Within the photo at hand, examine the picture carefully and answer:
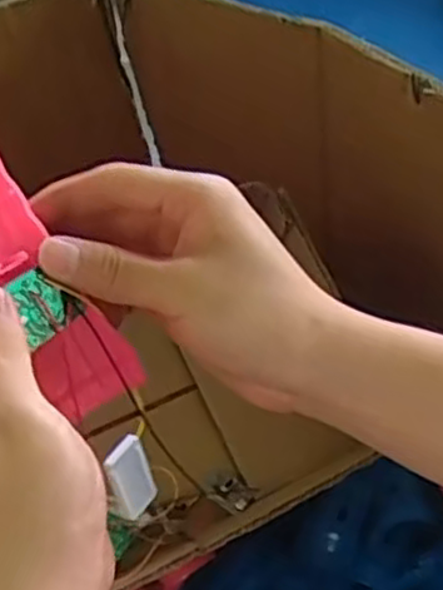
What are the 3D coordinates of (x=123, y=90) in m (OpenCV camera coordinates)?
(-0.089, -0.185, 0.821)

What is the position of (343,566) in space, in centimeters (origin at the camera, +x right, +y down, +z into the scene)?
(10.4, 23.1, 69.4)

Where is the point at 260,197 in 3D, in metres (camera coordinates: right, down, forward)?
(0.029, -0.069, 0.628)

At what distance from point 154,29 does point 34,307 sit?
18.82 inches

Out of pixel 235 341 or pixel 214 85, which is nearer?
pixel 235 341

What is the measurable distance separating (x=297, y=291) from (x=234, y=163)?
20.11 inches

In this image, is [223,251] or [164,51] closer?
[223,251]

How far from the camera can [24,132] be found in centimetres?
82.1

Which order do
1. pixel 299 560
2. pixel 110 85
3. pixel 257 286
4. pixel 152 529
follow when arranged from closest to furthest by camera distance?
pixel 257 286 < pixel 152 529 < pixel 299 560 < pixel 110 85

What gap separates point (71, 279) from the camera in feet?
1.11

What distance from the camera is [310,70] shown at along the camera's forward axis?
67.2 cm

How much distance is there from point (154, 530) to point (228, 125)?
0.38m

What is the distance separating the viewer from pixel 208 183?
0.34 metres

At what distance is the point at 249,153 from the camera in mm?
798

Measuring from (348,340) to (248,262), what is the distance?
0.05m

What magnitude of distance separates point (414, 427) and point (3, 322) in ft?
0.52

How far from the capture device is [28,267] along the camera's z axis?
33.9cm

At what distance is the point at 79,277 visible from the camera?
0.34 m

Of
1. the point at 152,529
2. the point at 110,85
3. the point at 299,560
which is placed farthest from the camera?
the point at 110,85

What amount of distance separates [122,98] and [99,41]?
0.189ft

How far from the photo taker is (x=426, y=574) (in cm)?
66.8

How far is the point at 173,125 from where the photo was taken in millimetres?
828

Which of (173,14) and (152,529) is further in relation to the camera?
(173,14)
